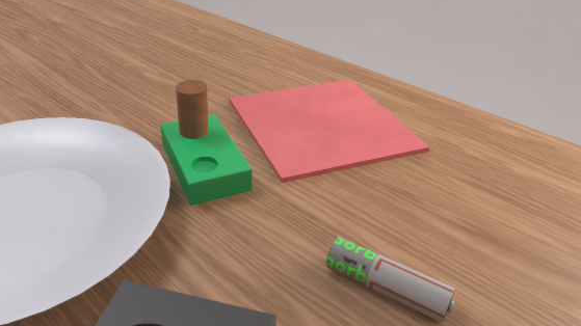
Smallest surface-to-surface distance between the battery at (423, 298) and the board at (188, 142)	59 mm
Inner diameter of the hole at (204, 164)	14 mm
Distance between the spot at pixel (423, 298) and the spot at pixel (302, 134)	133 mm
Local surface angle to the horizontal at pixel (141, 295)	0°
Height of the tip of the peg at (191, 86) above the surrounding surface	29 mm
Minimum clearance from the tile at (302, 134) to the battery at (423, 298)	56 mm
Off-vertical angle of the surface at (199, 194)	0°
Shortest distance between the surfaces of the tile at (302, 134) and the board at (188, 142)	18 mm
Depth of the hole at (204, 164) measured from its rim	3 mm
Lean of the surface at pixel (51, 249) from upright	90°
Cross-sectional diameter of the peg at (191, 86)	17 mm
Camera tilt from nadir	54°
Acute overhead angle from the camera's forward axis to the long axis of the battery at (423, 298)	63°
